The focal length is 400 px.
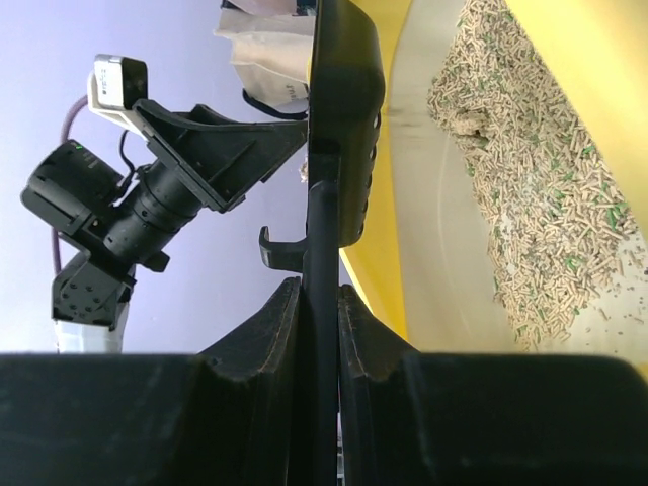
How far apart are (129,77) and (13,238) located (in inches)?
22.65

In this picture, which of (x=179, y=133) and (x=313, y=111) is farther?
(x=179, y=133)

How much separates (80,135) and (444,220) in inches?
27.33

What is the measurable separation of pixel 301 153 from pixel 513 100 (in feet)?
1.765

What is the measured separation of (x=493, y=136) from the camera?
0.314 m

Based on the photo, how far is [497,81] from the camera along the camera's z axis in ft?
0.976

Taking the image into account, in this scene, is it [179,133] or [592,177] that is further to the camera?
[179,133]

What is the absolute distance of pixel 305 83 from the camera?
708 mm

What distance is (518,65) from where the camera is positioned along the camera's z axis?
0.899 ft

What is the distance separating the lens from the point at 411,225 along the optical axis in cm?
32.5

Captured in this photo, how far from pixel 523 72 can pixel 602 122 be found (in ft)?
0.730

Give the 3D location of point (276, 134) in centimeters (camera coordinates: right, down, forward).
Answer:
(-3.7, -8.3, 30.2)

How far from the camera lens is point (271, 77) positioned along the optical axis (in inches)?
26.53

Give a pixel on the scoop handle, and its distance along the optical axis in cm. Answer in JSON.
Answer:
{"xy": [322, 254], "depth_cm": 13.2}

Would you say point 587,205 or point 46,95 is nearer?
point 587,205

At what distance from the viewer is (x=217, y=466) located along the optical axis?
42mm

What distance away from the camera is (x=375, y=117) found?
14.6cm

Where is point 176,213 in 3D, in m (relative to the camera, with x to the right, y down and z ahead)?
(-0.131, -0.026, 0.349)
